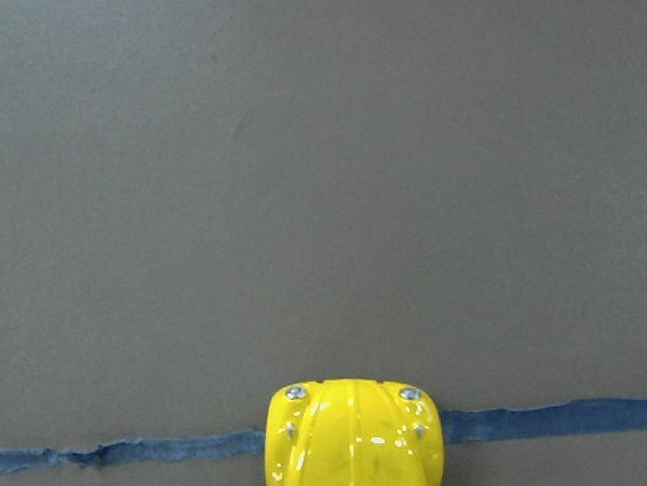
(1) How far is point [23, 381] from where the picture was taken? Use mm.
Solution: 181 mm
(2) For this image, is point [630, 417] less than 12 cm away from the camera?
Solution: nope
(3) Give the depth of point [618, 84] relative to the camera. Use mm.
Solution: 204 mm
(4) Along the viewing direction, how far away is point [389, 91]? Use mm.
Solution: 208 mm
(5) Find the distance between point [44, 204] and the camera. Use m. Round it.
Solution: 0.20 m
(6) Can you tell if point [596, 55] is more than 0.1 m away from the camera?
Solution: yep
